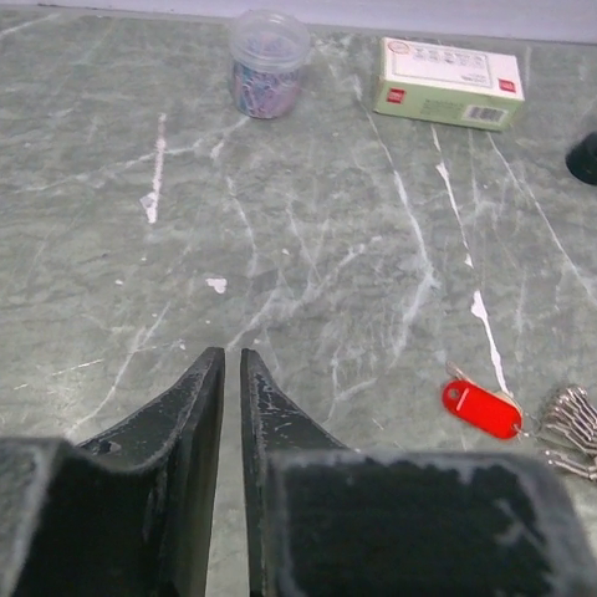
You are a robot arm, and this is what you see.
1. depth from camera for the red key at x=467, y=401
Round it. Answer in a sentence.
Along the camera's viewing axis, the red key at x=467, y=401 is 30 cm out.
